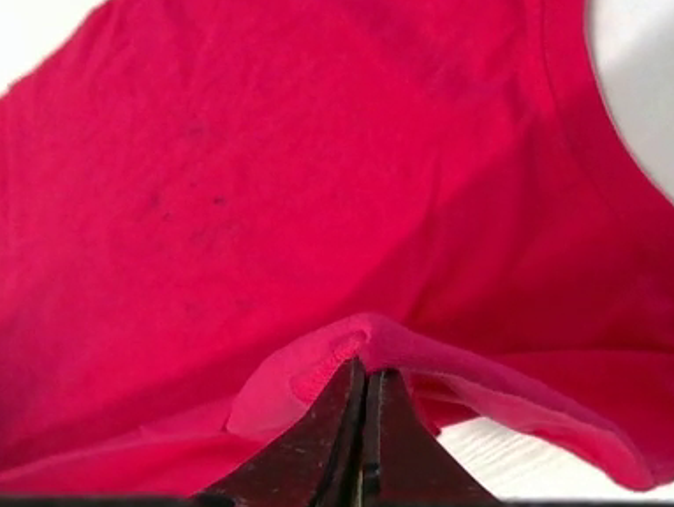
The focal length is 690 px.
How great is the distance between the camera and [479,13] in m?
0.326

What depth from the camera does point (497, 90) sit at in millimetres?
322

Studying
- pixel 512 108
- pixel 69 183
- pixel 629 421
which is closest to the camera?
pixel 629 421

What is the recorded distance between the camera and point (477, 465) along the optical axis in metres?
0.334

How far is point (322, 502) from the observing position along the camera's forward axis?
0.253 ft

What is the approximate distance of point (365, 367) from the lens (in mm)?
138

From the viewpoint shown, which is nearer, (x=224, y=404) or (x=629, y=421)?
(x=629, y=421)

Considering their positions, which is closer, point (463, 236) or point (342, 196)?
point (463, 236)

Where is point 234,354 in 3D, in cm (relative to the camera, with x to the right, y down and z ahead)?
(-6.0, 6.0, 41.2)

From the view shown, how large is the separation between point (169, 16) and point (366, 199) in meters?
0.178

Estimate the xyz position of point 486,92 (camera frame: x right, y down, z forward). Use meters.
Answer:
(0.071, -0.075, 0.325)

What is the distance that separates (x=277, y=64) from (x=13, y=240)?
26.3cm

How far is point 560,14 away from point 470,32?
43mm

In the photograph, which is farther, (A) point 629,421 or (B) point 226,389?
(B) point 226,389

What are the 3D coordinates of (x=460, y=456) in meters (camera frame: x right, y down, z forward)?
(0.062, 0.102, 0.339)

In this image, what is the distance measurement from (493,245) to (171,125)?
0.221 metres

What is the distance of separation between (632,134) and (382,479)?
256mm

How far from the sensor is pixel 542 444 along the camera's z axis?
1.032 feet

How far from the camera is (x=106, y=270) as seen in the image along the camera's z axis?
47.3 cm

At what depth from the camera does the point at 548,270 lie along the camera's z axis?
309 mm

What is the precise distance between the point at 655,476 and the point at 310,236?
8.24 inches

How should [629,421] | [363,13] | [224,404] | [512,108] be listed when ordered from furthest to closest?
[224,404], [363,13], [512,108], [629,421]

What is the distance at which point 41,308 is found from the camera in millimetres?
512
